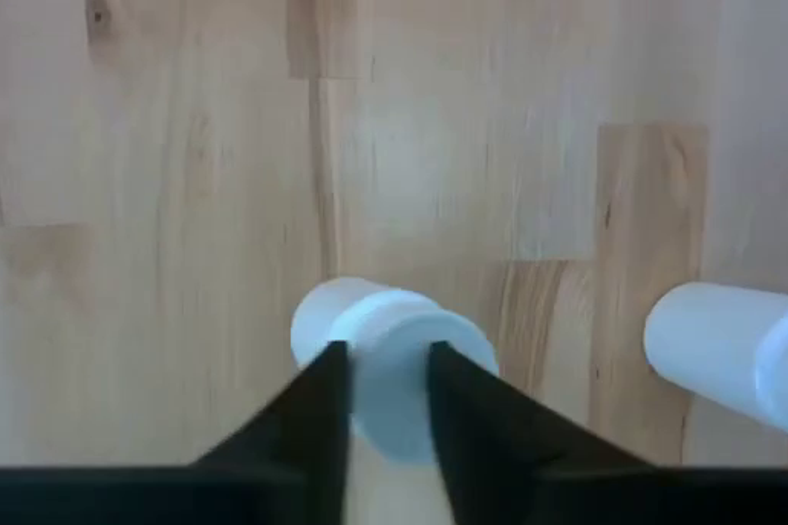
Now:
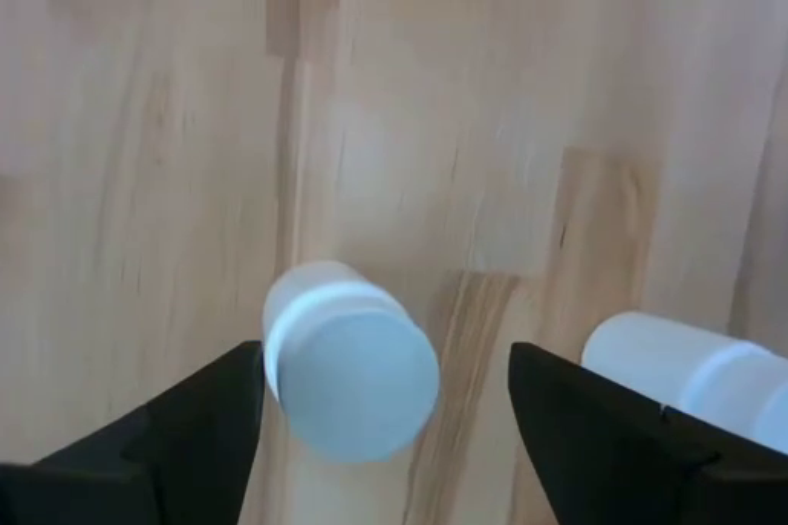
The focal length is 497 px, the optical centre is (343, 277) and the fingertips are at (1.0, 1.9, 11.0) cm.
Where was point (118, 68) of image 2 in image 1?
[158, 111]
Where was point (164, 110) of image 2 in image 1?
[204, 144]
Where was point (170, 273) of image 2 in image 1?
[224, 295]
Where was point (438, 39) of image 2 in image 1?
[456, 37]
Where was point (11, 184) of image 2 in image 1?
[78, 231]
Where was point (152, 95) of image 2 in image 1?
[191, 130]
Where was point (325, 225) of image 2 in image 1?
[365, 233]
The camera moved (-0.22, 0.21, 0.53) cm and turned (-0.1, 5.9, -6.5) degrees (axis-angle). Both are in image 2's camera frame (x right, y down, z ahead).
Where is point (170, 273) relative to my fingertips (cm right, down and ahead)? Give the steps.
Same point in image 1: (224, 295)
Lens distortion: small
With the camera's turn undone = (224, 295) rotated by (0.1, -5.9, 6.5) degrees = (167, 278)
Shift in y = 278 - 273 = 5 px, too small to triangulate
Depth by eye: about 16.5 cm
Right of the camera = (x - centre x) * depth / focal length = (170 - 343) * 16.5 / 497 = -5.7 cm
Down from the camera = (y - centre y) * depth / focal length = (273 - 277) * 16.5 / 497 = -0.1 cm
From the fingertips = (right, down, depth) - fingertips = (-5.7, -0.1, 16.5) - (1.0, 1.9, 11.0) = (-6.7, -2.0, 5.5) cm
Would the fingertips close on that exact spot? no
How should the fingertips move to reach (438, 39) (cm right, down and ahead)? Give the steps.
Same point in image 1: (456, 37)
Lens distortion: small
With the camera's turn undone = (456, 37) rotated by (0.1, -5.9, 6.5) degrees = (429, 52)
Shift in y = 52 - 39 = 13 px
Pixels from centre = 52 - 277 = -225 px
Depth = (focal length * move down - pixels from centre * move ahead) / shift = (497 * 0.21 - (-225) * 0.53) / 13 = (104.37 - (-119.25)) / 13 = 223.62 / 13 = 17.2 cm
Right of the camera = (x - centre x) * depth / focal length = (438 - 343) * 17.2 / 497 = 3.3 cm
Down from the camera = (y - centre y) * depth / focal length = (39 - 277) * 17.2 / 497 = -8.2 cm
From the fingertips = (right, down, depth) - fingertips = (3.3, -8.2, 17.2) - (1.0, 1.9, 11.0) = (2.3, -10.1, 6.2) cm
Would the fingertips close on that exact spot? no
